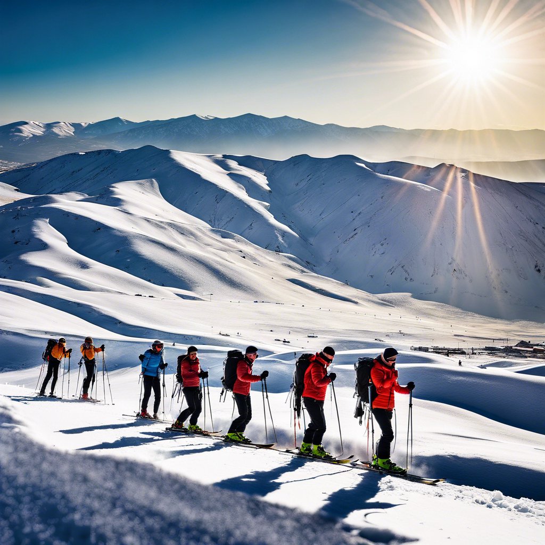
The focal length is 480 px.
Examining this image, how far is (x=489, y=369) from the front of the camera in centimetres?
2388

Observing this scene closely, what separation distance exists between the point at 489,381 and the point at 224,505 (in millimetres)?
19067

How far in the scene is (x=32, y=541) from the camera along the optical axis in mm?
4320

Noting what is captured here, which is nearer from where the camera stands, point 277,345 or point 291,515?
point 291,515

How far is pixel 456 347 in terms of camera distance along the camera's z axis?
186 ft

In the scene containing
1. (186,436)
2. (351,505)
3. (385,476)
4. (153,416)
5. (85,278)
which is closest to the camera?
(351,505)

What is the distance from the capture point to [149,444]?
28.0ft

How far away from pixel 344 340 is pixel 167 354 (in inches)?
819

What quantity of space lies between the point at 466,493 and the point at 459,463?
225 centimetres

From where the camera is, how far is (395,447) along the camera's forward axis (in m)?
11.7

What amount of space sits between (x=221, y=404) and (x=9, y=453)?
39.3 feet

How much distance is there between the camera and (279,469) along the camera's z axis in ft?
25.6

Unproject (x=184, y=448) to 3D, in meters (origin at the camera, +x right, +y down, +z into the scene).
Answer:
(-1.54, 3.11, 8.55)

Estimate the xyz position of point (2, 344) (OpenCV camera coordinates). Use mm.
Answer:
(-14459, 3840, 26000)

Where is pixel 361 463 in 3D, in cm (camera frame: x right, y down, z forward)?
(177, 382, 968)

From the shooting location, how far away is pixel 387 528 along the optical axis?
507cm

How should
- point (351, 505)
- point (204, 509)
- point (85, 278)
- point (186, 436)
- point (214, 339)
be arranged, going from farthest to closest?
1. point (85, 278)
2. point (214, 339)
3. point (186, 436)
4. point (351, 505)
5. point (204, 509)

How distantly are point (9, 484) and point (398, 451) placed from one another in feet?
29.0

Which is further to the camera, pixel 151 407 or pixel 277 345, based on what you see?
pixel 277 345

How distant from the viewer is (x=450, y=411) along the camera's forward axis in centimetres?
1858

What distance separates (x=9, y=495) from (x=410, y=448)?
9.06 meters

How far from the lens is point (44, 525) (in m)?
4.45
